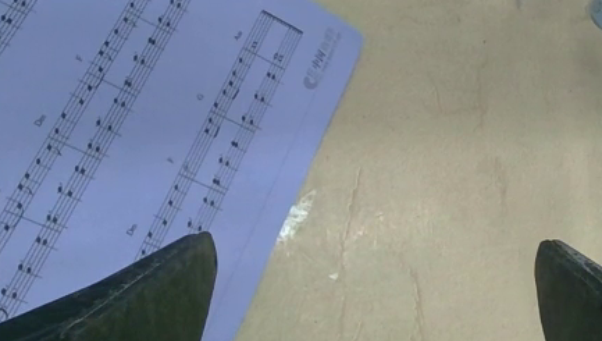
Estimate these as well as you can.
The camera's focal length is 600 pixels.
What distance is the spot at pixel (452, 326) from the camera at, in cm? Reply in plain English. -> That's 30.5 centimetres.
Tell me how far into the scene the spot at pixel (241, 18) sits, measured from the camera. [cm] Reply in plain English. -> I'd estimate 29.4 centimetres.
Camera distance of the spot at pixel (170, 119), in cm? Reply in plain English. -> The camera is 28.0 centimetres from the spot at pixel (170, 119).
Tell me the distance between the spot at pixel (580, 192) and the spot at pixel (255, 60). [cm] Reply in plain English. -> Around 20.6 centimetres.
